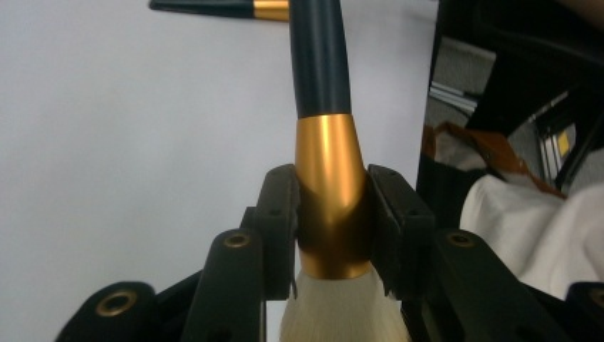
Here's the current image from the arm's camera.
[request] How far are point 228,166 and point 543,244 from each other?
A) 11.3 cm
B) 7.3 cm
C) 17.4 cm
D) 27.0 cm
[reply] D)
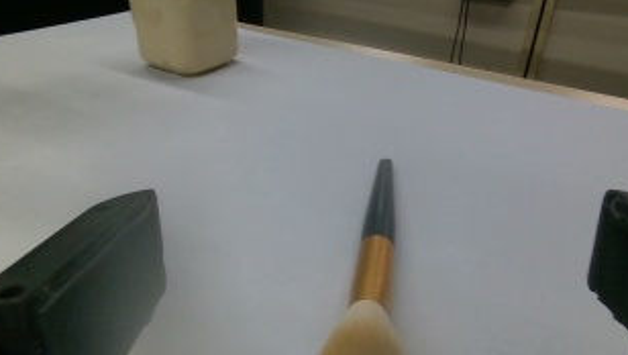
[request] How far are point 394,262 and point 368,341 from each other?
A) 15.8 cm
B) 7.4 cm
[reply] B)
